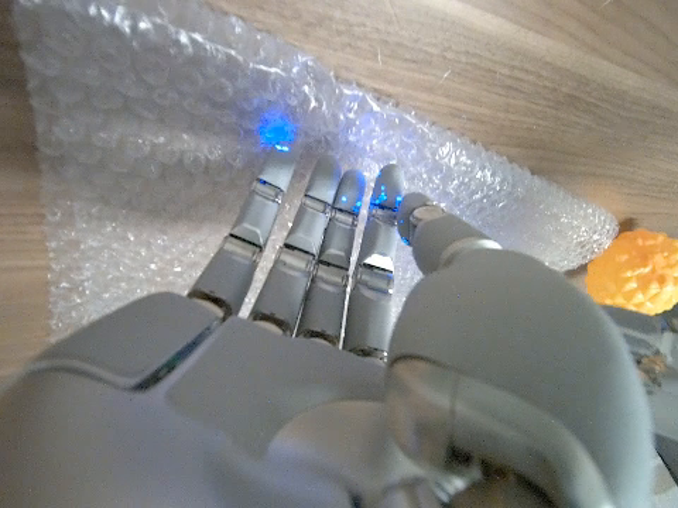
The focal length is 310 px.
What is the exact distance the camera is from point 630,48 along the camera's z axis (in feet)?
0.603

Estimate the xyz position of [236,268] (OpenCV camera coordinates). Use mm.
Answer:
(-33, 5, 102)

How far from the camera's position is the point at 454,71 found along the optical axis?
6.54 inches

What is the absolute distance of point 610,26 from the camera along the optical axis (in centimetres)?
17.0

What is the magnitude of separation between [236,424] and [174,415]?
0.034 ft

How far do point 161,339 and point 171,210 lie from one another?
12.6 cm

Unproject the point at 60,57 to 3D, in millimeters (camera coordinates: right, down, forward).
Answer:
(-103, -67, 121)

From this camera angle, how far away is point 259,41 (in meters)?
0.132

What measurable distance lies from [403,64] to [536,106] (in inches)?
3.92

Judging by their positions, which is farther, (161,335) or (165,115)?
(165,115)

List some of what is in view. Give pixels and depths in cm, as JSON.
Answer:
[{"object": "bumpy orange", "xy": [640, 273], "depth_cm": 31.4}]

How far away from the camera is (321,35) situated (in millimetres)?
139

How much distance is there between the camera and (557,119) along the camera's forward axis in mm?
207

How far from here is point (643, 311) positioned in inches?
12.87

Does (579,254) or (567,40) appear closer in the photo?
(567,40)

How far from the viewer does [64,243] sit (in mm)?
176

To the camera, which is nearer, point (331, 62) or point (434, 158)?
point (331, 62)

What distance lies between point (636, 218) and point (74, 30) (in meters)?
0.478
